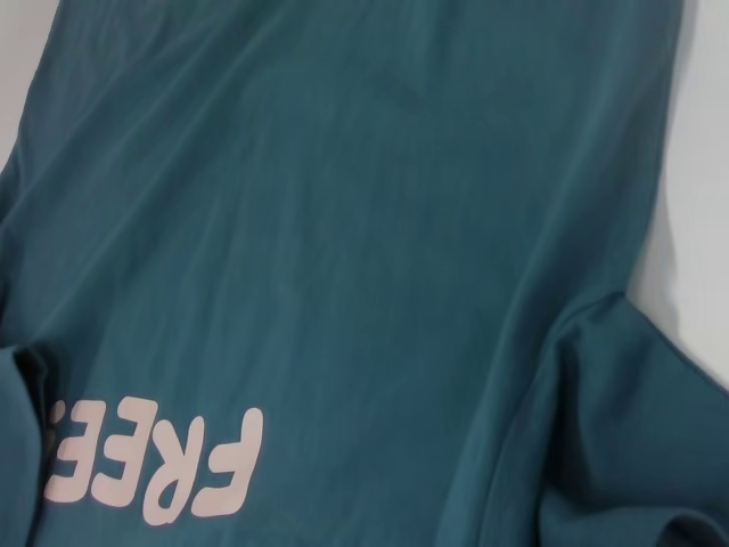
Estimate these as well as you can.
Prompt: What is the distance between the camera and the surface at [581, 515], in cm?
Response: About 21.1 centimeters from the camera.

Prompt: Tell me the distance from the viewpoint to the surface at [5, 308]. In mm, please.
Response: Roughly 468 millimeters from the viewpoint.

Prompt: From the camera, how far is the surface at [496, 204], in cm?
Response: 28.3 centimeters from the camera.

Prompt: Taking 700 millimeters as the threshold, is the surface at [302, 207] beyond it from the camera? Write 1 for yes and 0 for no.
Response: 0

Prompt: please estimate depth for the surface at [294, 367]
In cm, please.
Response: Its depth is about 30.8 centimeters.

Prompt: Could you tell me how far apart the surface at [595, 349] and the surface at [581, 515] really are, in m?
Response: It comes to 0.053 meters.

